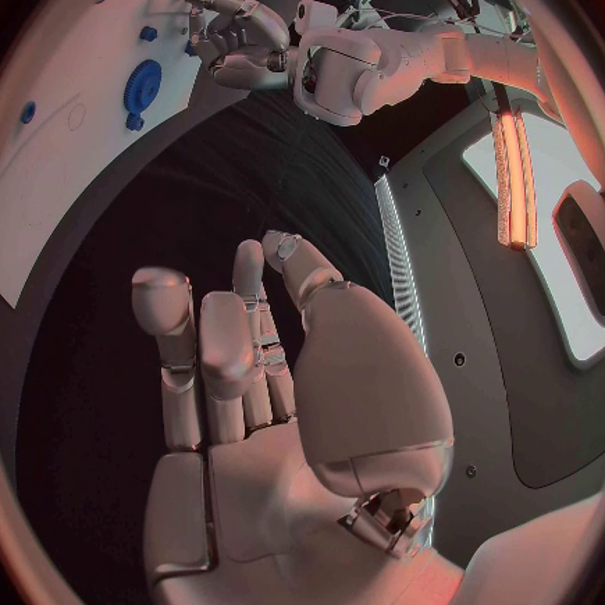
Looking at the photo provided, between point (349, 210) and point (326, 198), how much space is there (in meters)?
0.334

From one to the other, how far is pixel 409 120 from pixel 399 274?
1877mm

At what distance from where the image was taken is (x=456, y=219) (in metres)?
1.322

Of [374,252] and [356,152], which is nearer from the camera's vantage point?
[374,252]

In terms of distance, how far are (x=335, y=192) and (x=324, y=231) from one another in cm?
53.5

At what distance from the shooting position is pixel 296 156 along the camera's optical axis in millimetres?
1305

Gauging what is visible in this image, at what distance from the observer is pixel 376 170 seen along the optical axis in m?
2.602

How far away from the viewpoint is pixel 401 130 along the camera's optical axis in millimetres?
2040

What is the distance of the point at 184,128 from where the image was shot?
30.8 centimetres

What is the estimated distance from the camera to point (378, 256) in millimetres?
1733

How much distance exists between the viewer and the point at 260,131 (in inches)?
43.39

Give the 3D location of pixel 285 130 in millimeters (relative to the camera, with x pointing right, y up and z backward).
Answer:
(-141, 1167, -1339)

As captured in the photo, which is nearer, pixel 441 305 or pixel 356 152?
pixel 441 305

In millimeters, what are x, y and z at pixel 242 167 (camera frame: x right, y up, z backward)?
(-319, 581, -885)

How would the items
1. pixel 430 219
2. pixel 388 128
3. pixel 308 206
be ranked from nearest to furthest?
pixel 308 206 → pixel 430 219 → pixel 388 128

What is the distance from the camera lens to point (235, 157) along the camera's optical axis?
34.34 inches

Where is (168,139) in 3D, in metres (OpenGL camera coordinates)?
(-0.274, 0.273, -0.277)

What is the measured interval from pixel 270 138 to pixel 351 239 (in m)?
0.870

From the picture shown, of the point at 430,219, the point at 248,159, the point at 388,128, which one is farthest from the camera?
the point at 388,128

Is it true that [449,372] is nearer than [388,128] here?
Yes

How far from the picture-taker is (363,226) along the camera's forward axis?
67.76 inches

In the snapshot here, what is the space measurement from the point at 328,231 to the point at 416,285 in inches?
36.85

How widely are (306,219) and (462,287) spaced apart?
1.251 meters
